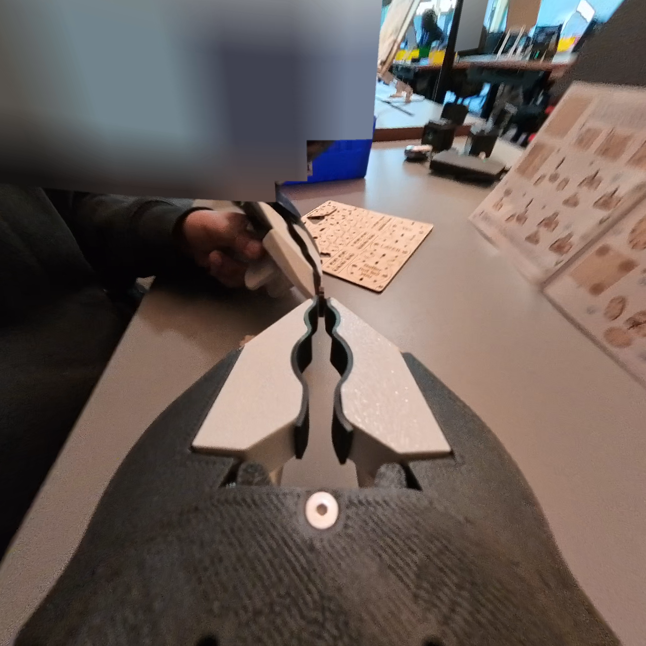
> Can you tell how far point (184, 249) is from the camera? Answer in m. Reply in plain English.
0.282 m from the camera.
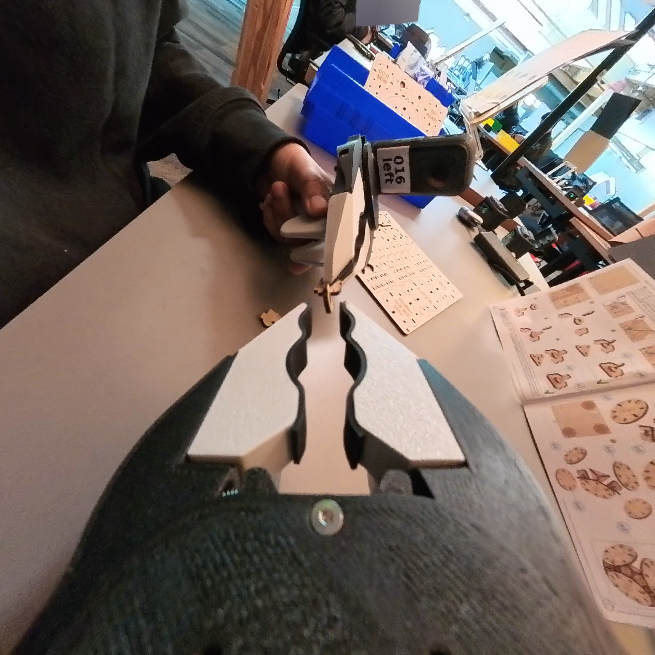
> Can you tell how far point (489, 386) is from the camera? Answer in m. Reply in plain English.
0.323 m from the camera.
